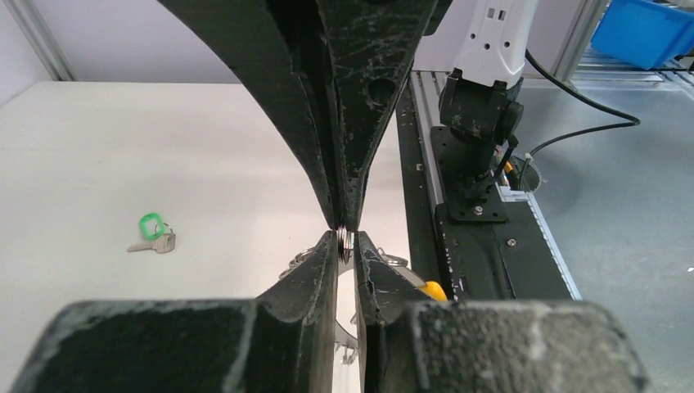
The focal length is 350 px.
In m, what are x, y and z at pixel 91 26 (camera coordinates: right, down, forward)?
(-0.498, -0.332, 0.672)

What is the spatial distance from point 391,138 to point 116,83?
55.5cm

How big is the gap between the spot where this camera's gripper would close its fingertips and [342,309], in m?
0.22

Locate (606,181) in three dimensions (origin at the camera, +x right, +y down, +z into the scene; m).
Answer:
(0.355, -0.025, 0.484)

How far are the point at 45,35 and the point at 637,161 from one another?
1.06 m

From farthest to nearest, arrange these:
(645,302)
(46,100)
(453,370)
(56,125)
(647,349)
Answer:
1. (46,100)
2. (56,125)
3. (645,302)
4. (647,349)
5. (453,370)

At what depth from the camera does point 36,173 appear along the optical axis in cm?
49.1

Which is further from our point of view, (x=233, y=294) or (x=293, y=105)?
(x=233, y=294)

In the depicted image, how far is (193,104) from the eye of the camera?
627mm

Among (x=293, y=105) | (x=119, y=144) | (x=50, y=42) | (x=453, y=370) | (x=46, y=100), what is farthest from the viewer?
(x=50, y=42)

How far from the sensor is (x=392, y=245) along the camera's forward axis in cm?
40.6

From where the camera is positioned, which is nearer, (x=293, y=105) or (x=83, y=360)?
(x=83, y=360)

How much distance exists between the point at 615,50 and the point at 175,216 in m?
0.92

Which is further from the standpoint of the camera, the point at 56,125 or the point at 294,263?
the point at 56,125

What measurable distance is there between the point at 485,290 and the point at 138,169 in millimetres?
482

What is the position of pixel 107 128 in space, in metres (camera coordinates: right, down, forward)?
(-0.397, -0.116, 0.572)

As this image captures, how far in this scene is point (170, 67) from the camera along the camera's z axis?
72.3 centimetres

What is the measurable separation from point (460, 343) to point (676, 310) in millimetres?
451

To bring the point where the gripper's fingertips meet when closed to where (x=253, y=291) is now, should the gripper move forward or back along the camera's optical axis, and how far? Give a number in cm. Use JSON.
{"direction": "forward", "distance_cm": 21.2}

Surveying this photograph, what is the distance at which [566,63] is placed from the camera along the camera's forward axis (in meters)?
0.67

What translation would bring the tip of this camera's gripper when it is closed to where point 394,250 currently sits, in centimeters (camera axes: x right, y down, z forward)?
(5.3, 4.0, 25.2)

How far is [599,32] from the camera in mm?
764

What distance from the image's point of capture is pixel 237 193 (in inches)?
18.32

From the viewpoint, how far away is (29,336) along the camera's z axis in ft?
1.07

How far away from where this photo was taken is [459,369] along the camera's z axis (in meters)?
0.03

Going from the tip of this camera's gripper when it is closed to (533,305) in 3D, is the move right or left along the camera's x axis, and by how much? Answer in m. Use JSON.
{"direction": "right", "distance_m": 0.020}
